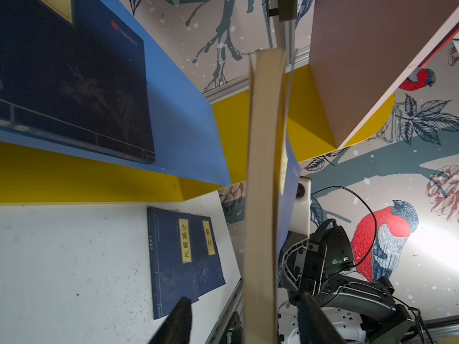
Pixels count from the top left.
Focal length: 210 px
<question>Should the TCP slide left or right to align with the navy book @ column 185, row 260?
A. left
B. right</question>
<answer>A</answer>
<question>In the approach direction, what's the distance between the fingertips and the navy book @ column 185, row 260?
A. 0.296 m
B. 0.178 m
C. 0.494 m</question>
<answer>A</answer>
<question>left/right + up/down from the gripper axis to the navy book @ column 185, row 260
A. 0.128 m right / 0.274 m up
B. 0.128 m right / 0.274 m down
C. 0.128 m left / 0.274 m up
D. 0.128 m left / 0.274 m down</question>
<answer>D</answer>
